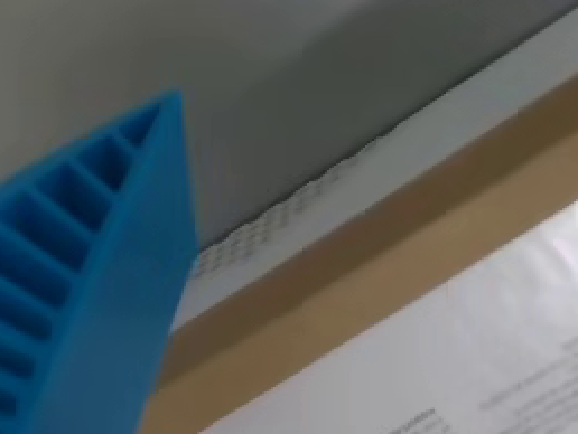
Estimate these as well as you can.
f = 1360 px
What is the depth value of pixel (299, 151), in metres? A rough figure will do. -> 0.34 m from the camera.
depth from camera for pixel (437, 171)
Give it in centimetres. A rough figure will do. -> Somewhere near 30 cm.
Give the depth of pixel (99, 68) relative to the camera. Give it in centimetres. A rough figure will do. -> Maybe 34 cm.
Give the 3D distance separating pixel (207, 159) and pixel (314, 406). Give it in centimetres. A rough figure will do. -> roughly 7 cm
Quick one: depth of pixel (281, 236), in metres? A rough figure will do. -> Estimated at 0.33 m.
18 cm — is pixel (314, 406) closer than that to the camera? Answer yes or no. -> No.
